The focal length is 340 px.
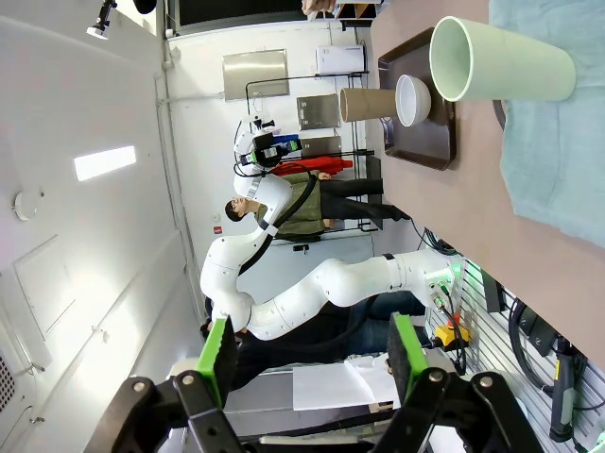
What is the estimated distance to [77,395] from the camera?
5.345 ft

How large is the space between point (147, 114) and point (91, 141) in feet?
4.530

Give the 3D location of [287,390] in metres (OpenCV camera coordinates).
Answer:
(-0.207, 1.681, 3.429)

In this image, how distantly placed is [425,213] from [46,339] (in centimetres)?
197.5

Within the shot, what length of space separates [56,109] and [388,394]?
7.870 feet

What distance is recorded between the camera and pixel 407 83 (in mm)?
669

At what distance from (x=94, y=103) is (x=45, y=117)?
69.4cm

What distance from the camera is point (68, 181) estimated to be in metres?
1.870

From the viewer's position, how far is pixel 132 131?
9.760 feet

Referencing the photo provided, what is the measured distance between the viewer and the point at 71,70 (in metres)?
1.802

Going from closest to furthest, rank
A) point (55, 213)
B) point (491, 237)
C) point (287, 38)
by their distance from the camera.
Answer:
point (491, 237) < point (55, 213) < point (287, 38)

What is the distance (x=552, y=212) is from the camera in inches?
13.20

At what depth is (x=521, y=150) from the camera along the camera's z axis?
0.387 m

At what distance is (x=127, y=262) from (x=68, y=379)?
4.261 feet

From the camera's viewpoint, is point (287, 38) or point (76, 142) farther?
point (287, 38)

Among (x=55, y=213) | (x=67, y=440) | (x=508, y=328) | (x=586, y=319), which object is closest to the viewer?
(x=586, y=319)

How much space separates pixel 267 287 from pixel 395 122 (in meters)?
4.402

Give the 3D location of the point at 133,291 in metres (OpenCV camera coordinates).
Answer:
(-1.541, 0.508, 2.761)

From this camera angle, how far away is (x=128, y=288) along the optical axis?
265.1 centimetres

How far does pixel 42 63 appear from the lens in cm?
145.0

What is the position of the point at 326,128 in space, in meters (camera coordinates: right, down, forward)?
(0.249, -1.345, 4.237)

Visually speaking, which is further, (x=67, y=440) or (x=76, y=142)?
(x=76, y=142)

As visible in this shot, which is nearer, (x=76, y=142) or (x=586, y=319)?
(x=586, y=319)
